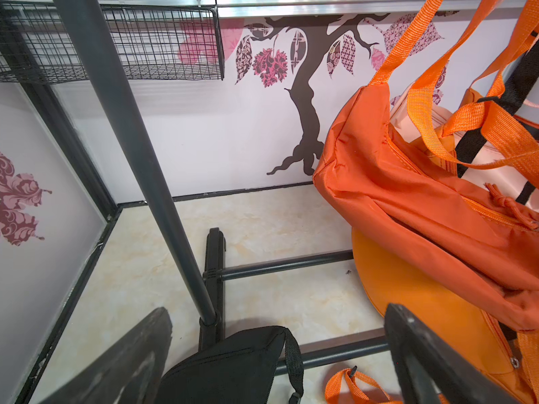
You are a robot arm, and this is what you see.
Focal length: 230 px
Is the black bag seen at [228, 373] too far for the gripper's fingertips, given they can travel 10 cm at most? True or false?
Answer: true
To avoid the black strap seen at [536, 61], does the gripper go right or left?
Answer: left
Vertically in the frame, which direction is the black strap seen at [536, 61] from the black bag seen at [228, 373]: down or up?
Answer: up
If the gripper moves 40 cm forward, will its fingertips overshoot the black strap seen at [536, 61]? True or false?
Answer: true
